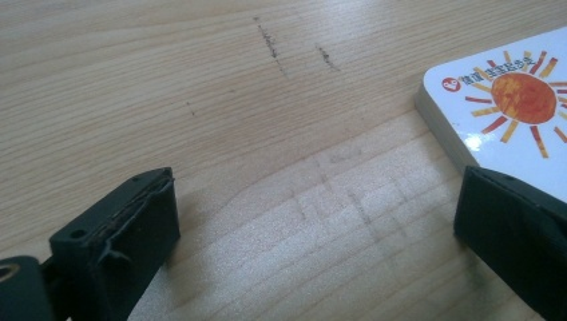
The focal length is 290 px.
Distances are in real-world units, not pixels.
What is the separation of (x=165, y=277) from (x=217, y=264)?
17 millimetres

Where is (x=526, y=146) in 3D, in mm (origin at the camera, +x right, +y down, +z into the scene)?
(82, -5, 97)

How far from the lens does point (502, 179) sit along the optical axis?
7.2cm

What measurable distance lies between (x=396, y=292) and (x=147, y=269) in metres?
0.071

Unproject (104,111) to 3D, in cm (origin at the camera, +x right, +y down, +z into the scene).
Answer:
(-7.5, -2.0, 12.0)

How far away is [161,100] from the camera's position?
0.399 feet

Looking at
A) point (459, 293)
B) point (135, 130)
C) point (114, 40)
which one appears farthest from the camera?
point (114, 40)

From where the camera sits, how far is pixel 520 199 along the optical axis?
0.211ft

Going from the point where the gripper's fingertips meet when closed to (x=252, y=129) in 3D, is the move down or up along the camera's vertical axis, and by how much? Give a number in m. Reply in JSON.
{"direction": "up", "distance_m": 0.020}

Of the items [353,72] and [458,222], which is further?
[353,72]

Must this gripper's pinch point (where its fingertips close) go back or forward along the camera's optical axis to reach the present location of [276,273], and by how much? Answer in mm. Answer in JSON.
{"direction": "back", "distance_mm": 23}

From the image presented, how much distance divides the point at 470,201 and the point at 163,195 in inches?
3.23

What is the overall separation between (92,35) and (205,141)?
8.7 centimetres

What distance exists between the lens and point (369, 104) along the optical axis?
0.390 ft

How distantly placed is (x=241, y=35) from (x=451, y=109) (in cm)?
9.7

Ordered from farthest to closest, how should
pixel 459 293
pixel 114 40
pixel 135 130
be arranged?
pixel 114 40 > pixel 135 130 > pixel 459 293

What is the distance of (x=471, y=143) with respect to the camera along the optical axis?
99 millimetres

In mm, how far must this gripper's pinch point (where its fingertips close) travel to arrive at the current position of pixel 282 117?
27

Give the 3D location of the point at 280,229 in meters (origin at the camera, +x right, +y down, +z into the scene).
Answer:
(-0.001, 0.023, 0.097)

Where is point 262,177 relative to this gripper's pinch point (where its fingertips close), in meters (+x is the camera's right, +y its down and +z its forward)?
(-0.017, -0.001, -0.008)

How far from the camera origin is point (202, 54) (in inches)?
5.25

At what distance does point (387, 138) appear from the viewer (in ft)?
0.367

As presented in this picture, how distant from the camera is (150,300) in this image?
0.290 ft

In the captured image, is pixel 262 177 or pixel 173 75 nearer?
pixel 262 177

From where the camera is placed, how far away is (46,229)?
0.099 m

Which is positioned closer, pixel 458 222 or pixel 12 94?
pixel 458 222

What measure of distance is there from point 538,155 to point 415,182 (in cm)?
3.9
